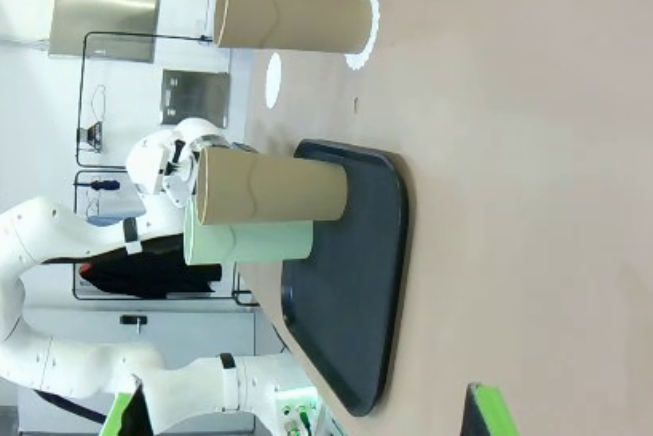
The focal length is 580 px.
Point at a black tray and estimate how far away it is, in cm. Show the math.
Location: (340, 293)
Edge pixels: (330, 384), (356, 147)
Size in pixels = sqrt((356 - 330)^2 + (384 - 147)^2) = 238 px
True size: about 26.3 cm
Distance = focal length * true size / size in pixels = 580 * 26.3 / 238 = 64.1 cm
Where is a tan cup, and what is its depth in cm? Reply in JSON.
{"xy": [265, 10], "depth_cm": 53.5}
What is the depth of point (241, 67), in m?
4.270
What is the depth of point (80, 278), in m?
4.280
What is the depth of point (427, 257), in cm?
46.6
